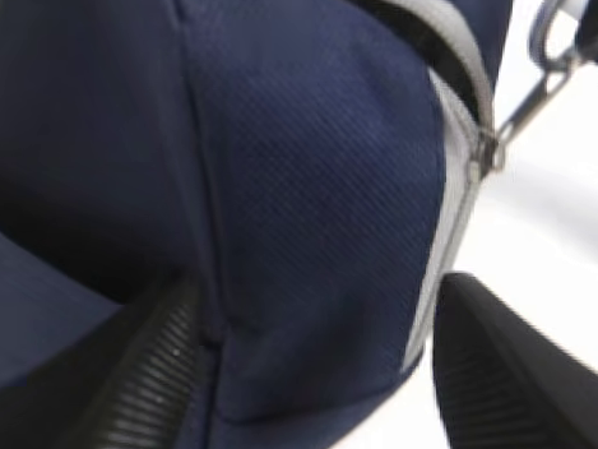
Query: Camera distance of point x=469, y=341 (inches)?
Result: 4.0 inches
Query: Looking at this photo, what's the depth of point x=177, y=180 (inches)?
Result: 4.6 inches
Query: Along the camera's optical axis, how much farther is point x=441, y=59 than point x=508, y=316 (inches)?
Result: 1.3 inches
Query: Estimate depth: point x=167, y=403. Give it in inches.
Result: 4.1 inches
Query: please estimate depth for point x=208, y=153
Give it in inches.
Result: 4.2 inches
